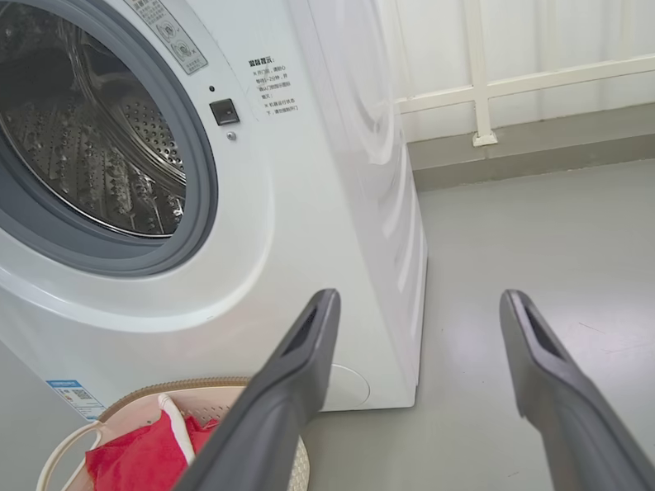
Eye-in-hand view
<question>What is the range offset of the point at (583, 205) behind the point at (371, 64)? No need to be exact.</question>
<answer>33 centimetres.</answer>
